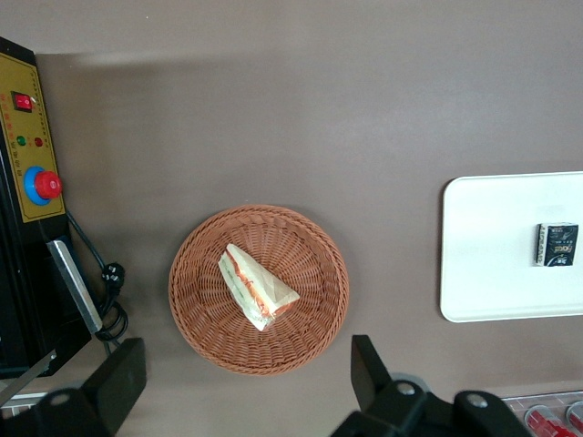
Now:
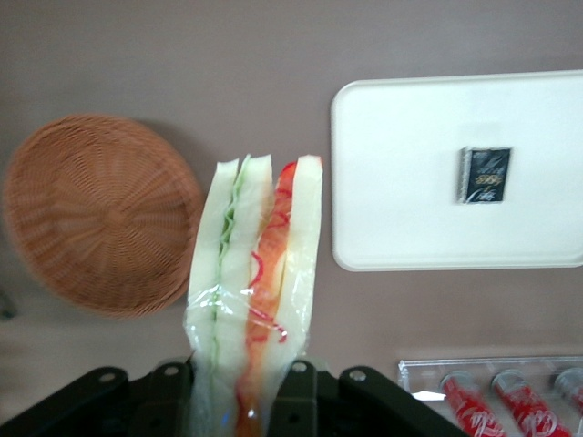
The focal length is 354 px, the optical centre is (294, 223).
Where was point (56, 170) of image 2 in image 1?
[211, 247]
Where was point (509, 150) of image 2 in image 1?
[577, 226]
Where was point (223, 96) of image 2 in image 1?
[357, 186]
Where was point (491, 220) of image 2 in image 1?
[560, 279]
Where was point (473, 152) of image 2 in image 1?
[551, 227]
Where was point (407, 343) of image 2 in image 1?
[494, 383]
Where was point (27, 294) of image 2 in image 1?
[161, 356]
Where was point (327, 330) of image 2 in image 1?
[429, 375]
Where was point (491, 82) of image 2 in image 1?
[559, 177]
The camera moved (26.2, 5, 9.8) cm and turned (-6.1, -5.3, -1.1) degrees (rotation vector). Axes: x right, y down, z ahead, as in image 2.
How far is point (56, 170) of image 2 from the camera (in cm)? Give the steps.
Same point in image 1: (211, 247)
Lens distortion: small
With the camera's turn undone = (211, 247) rotated by (6.1, 5.3, 1.1) degrees = (245, 208)
Parallax in x = 245 - 56 = 189 px
Pixels from centre = 245 - 294 = -49 px
Depth = (focal length * move right - pixels from centre * move ahead) / parallax = (354 * 26.2 - (-49) * 9.8) / 189 = (9274.8 - (-480.2)) / 189 = 9755 / 189 = 51.6 cm
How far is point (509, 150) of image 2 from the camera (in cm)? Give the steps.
Same point in image 1: (577, 226)
Lens distortion: small
With the camera's turn undone = (577, 226) rotated by (6.1, 5.3, 1.1) degrees = (637, 193)
Parallax in x = 637 - 509 = 128 px
Pixels from centre = 637 - 294 = 343 px
Depth = (focal length * move right - pixels from centre * move ahead) / parallax = (354 * 26.2 - 343 * 9.8) / 128 = (9274.8 - 3361.4) / 128 = 5913.4 / 128 = 46.2 cm
